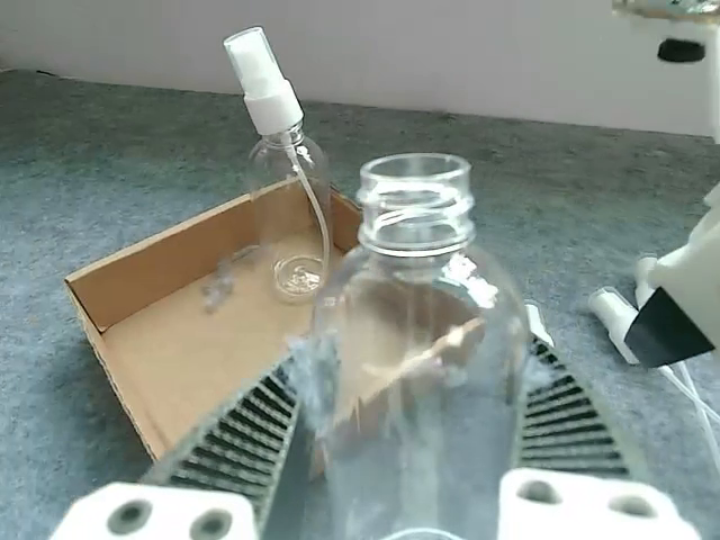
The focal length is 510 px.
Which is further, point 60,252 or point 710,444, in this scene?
point 60,252

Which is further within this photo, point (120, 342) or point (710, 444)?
point (120, 342)

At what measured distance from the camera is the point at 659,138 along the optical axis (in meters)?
0.422

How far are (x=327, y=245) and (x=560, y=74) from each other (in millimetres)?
268

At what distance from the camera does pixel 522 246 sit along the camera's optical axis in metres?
0.335

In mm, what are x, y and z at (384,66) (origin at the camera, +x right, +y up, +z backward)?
(21, 177, -443)

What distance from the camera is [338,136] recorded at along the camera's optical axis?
0.431 m

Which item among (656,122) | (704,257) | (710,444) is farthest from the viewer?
(656,122)

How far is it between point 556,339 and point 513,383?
7.67 inches

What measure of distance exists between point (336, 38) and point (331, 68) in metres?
0.026

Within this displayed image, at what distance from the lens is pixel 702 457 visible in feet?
0.771

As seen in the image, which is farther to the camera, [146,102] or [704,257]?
[146,102]

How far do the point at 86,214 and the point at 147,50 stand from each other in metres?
0.201

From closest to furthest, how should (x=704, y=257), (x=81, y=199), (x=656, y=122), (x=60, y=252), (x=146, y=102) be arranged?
(x=704, y=257) < (x=60, y=252) < (x=81, y=199) < (x=656, y=122) < (x=146, y=102)

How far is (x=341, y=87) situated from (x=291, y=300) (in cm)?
24.8

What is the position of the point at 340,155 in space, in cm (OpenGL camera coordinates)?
(-1.6, 9.2, -41.1)

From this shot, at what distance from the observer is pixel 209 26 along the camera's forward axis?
44.9 centimetres

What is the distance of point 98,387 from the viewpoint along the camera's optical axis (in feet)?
0.867

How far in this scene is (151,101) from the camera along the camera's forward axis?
18.86 inches

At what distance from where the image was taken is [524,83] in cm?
42.9

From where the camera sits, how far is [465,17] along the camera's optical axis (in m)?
0.402

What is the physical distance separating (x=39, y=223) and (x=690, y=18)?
1.262 feet

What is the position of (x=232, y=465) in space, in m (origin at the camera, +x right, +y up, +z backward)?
(-0.023, -0.035, -0.090)
